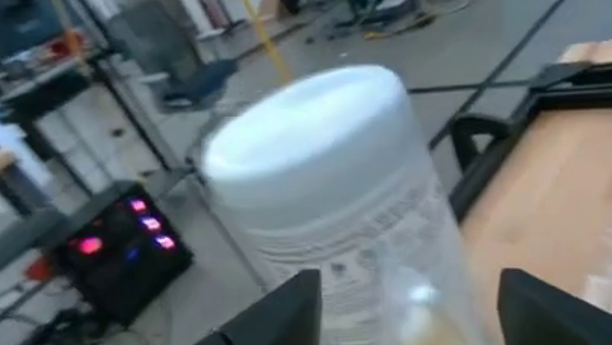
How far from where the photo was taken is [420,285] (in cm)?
23.5

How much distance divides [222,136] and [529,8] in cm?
368.6

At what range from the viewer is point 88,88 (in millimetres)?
3099

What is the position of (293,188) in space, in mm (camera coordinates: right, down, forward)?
(-4, 7, 206)

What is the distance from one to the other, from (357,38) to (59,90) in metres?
2.68

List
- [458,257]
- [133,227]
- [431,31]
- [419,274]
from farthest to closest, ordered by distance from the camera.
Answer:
[431,31] > [133,227] > [458,257] > [419,274]

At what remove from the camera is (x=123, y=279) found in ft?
7.40

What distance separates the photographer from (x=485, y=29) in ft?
11.15

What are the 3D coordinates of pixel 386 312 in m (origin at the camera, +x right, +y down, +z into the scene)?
(0.039, 0.069, 0.234)

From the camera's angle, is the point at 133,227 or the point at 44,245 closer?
the point at 44,245

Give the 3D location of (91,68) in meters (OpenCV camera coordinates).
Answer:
(-1.204, -0.582, 2.958)

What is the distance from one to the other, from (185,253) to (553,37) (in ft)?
7.86

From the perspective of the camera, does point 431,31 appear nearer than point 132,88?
No

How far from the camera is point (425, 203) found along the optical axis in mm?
229

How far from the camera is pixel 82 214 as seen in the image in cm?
223.9

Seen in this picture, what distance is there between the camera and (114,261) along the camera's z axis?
224.2cm

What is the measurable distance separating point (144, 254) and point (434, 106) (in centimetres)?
168.1

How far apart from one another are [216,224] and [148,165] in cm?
96.3

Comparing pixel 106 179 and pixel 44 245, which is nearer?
pixel 44 245

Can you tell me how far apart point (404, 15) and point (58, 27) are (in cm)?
275.2

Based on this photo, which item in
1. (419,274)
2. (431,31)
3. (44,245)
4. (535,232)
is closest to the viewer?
(419,274)

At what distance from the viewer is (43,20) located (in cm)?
274.4

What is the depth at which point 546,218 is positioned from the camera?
1.327 ft
